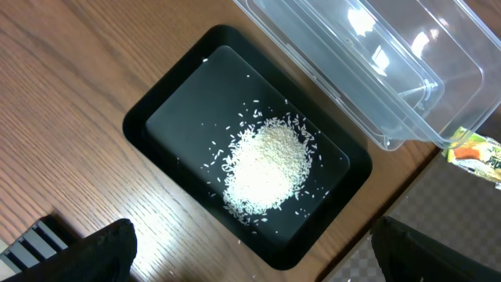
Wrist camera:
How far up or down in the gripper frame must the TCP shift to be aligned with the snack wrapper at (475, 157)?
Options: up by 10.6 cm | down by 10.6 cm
down by 10.6 cm
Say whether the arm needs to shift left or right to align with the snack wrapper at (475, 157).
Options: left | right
right
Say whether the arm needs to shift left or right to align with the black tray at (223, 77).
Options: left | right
left
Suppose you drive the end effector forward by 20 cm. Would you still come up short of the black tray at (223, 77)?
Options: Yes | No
Yes
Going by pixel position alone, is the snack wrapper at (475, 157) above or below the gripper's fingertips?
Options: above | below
above
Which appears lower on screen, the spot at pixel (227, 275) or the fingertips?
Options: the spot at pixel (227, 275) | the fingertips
the spot at pixel (227, 275)
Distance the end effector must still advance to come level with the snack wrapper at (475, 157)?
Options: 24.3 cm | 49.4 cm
24.3 cm
